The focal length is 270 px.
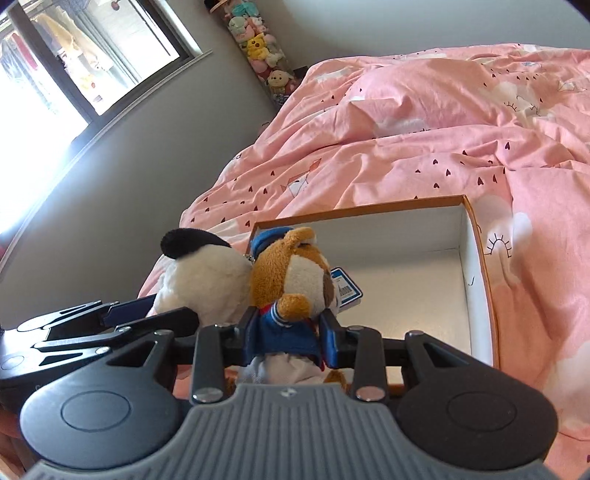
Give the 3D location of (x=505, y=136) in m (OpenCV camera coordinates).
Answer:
(0.380, -0.201, 0.350)

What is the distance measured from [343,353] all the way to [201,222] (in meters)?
0.555

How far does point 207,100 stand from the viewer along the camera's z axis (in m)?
1.498

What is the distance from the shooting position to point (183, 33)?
4.196 ft

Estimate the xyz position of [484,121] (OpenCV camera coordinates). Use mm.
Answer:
(398, -262, 421)

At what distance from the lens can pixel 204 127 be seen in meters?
1.507

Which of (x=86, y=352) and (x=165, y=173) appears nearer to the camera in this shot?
(x=86, y=352)

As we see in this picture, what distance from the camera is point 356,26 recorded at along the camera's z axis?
4.396 ft

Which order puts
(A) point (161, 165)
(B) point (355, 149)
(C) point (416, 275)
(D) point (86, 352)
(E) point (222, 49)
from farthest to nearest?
(E) point (222, 49), (A) point (161, 165), (B) point (355, 149), (C) point (416, 275), (D) point (86, 352)

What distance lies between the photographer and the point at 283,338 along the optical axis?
0.384 feet

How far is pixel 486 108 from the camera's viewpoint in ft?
1.357

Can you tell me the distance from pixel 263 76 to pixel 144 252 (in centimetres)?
146.7

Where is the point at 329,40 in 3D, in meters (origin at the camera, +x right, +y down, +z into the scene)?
(0.262, -1.453, 1.504)

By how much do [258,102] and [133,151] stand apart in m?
1.034

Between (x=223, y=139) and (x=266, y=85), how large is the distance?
1.974ft

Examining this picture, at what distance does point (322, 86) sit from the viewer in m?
0.838

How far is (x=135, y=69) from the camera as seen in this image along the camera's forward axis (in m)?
1.233

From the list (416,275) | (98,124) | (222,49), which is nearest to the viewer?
(416,275)

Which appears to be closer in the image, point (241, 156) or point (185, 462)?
point (185, 462)

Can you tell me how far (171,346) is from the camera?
0.079 meters

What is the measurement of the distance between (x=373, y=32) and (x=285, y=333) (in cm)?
197.6

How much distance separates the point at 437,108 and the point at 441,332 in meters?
0.454

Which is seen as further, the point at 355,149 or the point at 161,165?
the point at 161,165
